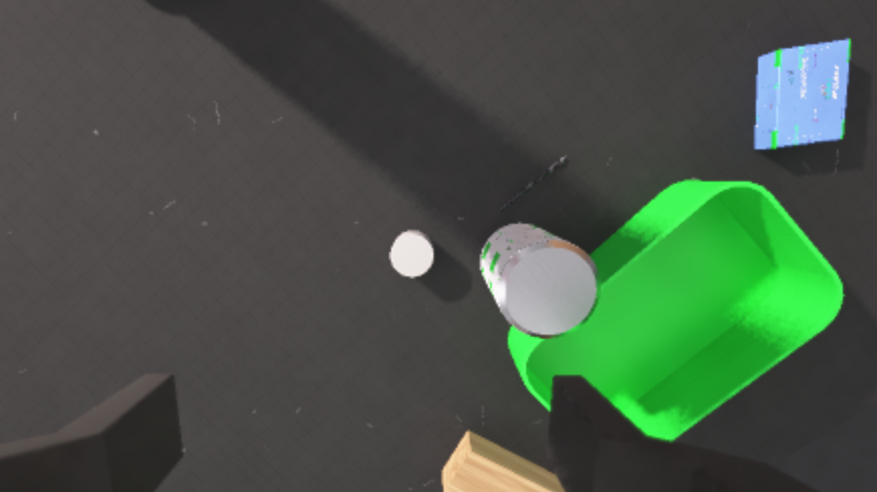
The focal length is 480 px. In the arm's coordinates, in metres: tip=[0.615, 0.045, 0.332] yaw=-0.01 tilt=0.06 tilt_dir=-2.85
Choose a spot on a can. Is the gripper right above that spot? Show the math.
Can: pixel (539, 281)
Where the gripper would land: (410, 248)
Offset right in the picture ~ 0.086 m
Offset up in the picture ~ -0.007 m
Picture right, in the arm's axes = (cos(yaw), sin(yaw)) = (cos(-0.01), sin(-0.01)) = (1.000, -0.010)
Picture up, in the arm's axes = (-sin(yaw), cos(yaw)) = (0.010, 1.000)
Move = offset right * picture right + offset up * picture up = 0.086 * (1.000, -0.010) + (-0.007) * (0.010, 1.000) = (0.086, -0.008) m
Target = tip + move = (0.615, 0.045) + (0.086, -0.008) = (0.701, 0.037) m
Length of the move = sqrt(0.086**2 + (-0.008)**2) = 0.086 m
Lined up (within 0.02 m)? 0.086 >= 0.02, so no
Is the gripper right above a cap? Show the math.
Cap: pixel (412, 253)
Where the gripper would land: (410, 248)
Offset right in the picture ~ 0.001 m
Offset up in the picture ~ -0.004 m
Picture right, in the arm's axes = (cos(yaw), sin(yaw)) = (cos(-0.01), sin(-0.01)) = (1.000, -0.010)
Picture up, in the arm's axes = (-sin(yaw), cos(yaw)) = (0.010, 1.000)
Move = offset right * picture right + offset up * picture up = 0.001 * (1.000, -0.010) + (-0.004) * (0.010, 1.000) = (0.001, -0.004) m
Target = tip + move = (0.615, 0.045) + (0.001, -0.004) = (0.616, 0.041) m
Length of the move = sqrt(0.001**2 + (-0.004)**2) = 0.004 m
Lined up (within 0.02 m)? 0.004 < 0.02, so yes
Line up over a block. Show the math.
Block: pixel (505, 486)
Where the gripper would land: (410, 248)
Offset right in the picture ~ 0.087 m
Offset up in the picture ~ -0.219 m
Picture right, in the arm's axes = (cos(yaw), sin(yaw)) = (cos(-0.01), sin(-0.01)) = (1.000, -0.010)
Picture up, in the arm's axes = (-sin(yaw), cos(yaw)) = (0.010, 1.000)
Move = offset right * picture right + offset up * picture up = 0.087 * (1.000, -0.010) + (-0.219) * (0.010, 1.000) = (0.085, -0.220) m
Target = tip + move = (0.615, 0.045) + (0.085, -0.220) = (0.700, -0.175) m
Length of the move = sqrt(0.085**2 + (-0.220)**2) = 0.236 m
Lined up before moving (within 0.02 m)? 0.236 >= 0.02, so no
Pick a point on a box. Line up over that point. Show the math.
Box: pixel (801, 95)
Where the gripper would land: (410, 248)
Offset right in the picture ~ 0.292 m
Offset up in the picture ~ 0.115 m
Picture right, in the arm's axes = (cos(yaw), sin(yaw)) = (cos(-0.01), sin(-0.01)) = (1.000, -0.010)
Picture up, in the arm's axes = (-sin(yaw), cos(yaw)) = (0.010, 1.000)
Move = offset right * picture right + offset up * picture up = 0.292 * (1.000, -0.010) + 0.115 * (0.010, 1.000) = (0.293, 0.112) m
Target = tip + move = (0.615, 0.045) + (0.293, 0.112) = (0.908, 0.157) m
Length of the move = sqrt(0.293**2 + 0.112**2) = 0.314 m
Lined up before moving (within 0.02 m)? 0.314 >= 0.02, so no
